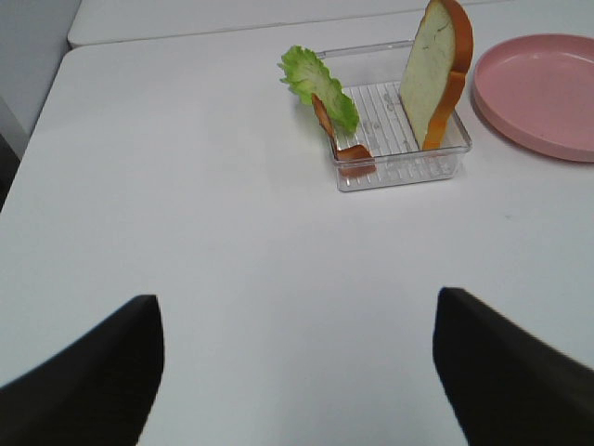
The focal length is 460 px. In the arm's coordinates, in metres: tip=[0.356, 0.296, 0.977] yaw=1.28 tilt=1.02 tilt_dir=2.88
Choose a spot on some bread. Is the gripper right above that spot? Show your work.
Bread: pixel (440, 58)
Going straight down, the gripper lands: below the picture
Error right in the picture ~ 0.135 m
Error up in the picture ~ 0.331 m
Picture right, in the arm's axes = (cos(yaw), sin(yaw)) = (cos(1.28), sin(1.28)) = (0.287, 0.958)
Picture up, in the arm's axes = (-sin(yaw), cos(yaw)) = (-0.958, 0.287)
Move = error right * picture right + error up * picture up = 0.135 * (0.287, 0.958) + 0.331 * (-0.958, 0.287) = (-0.278, 0.224) m
New position = tip + move = (0.356, 0.296) + (-0.278, 0.224) = (0.078, 0.520) m
Length of the move = sqrt((-0.278)**2 + 0.224**2) = 0.357 m
Lined up (within 0.02 m)? 0.357 >= 0.02, so no
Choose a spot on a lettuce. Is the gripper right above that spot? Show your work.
Lettuce: pixel (306, 72)
Going straight down, the gripper lands: below the picture
Error right in the picture ~ 0.008 m
Error up in the picture ~ 0.372 m
Picture right, in the arm's axes = (cos(yaw), sin(yaw)) = (cos(1.28), sin(1.28)) = (0.287, 0.958)
Picture up, in the arm's axes = (-sin(yaw), cos(yaw)) = (-0.958, 0.287)
Move = error right * picture right + error up * picture up = 0.008 * (0.287, 0.958) + 0.372 * (-0.958, 0.287) = (-0.354, 0.114) m
New position = tip + move = (0.356, 0.296) + (-0.354, 0.114) = (0.002, 0.410) m
Length of the move = sqrt((-0.354)**2 + 0.114**2) = 0.372 m
Lined up (within 0.02 m)? 0.372 >= 0.02, so no
